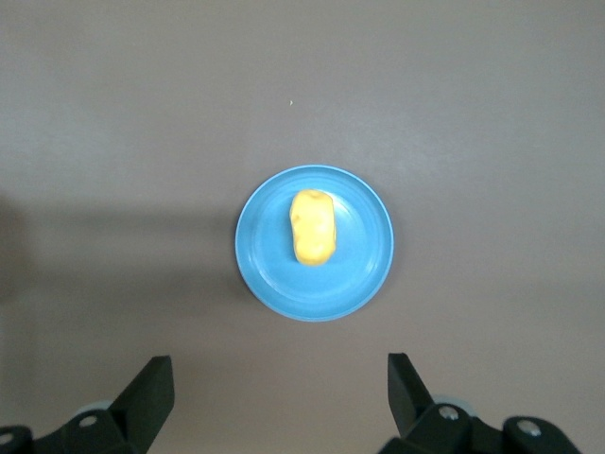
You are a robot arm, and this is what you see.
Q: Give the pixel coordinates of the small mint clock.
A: This photo doesn't show any small mint clock.
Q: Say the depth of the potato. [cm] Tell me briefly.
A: Roughly 42.3cm from the viewpoint.
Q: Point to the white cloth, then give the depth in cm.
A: I don't see any white cloth in this image.
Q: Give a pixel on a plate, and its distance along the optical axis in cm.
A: (x=359, y=254), 46.7cm
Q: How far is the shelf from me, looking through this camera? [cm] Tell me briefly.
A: The camera can't see the shelf from here.
